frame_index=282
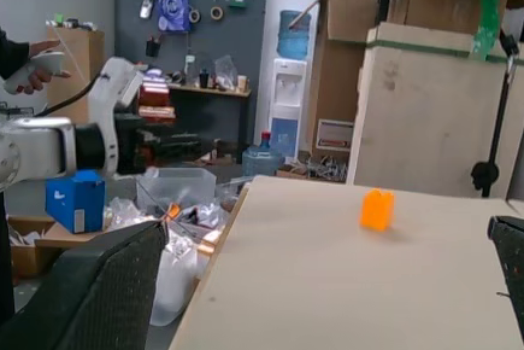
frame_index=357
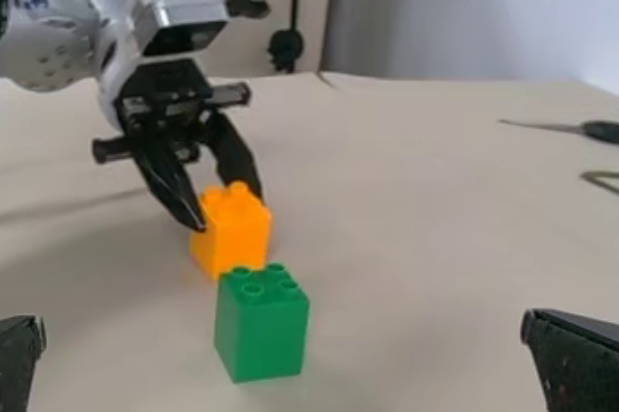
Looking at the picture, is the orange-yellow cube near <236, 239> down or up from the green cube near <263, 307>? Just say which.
Up.
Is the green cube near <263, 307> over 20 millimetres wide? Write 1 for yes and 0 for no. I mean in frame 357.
1
